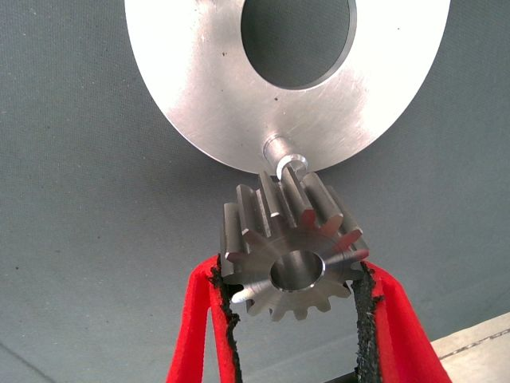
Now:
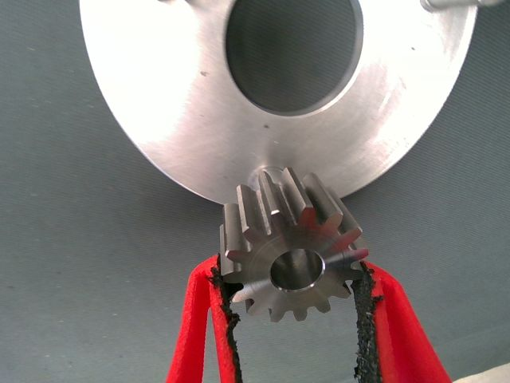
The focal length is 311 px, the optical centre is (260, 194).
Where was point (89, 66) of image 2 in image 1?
[126, 52]
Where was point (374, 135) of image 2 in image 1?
[368, 105]
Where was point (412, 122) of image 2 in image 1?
[401, 91]
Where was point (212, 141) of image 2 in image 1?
[231, 113]
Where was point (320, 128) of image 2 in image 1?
[322, 98]
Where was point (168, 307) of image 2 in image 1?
[193, 267]
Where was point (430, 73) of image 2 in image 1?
[415, 47]
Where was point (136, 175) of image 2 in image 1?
[165, 146]
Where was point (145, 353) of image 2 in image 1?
[172, 311]
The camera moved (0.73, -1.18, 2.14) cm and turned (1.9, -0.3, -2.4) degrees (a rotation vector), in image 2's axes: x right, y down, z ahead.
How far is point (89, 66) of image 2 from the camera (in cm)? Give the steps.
In image 1: (126, 52)
Lens distortion: small
Corrected for the turn = (126, 52) rotated by (-1.9, 0.3, 2.4) degrees = (136, 59)
Shift in x = 136 - 89 = 47 px
Pixels from centre = 136 - 260 = -124 px
Depth = (focal length * move right - pixels from centre * move ahead) / shift = (311 * 0.73 - (-124) * 2.14) / 47 = (227.03 - (-265.36)) / 47 = 492.39 / 47 = 10.5 cm
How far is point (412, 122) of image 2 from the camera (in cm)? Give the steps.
In image 1: (401, 91)
Lens distortion: small
Corrected for the turn = (401, 91) rotated by (-1.9, 0.3, 2.4) degrees = (405, 108)
Shift in y = 108 - 122 = -14 px
Pixels from centre = 108 - 194 = -86 px
Depth = (focal length * move down - pixels from centre * move ahead) / shift = (311 * (-1.18) - (-86) * 2.14) / (-14) = (-366.98 - (-184.04)) / (-14) = -182.94 / (-14) = 13.1 cm
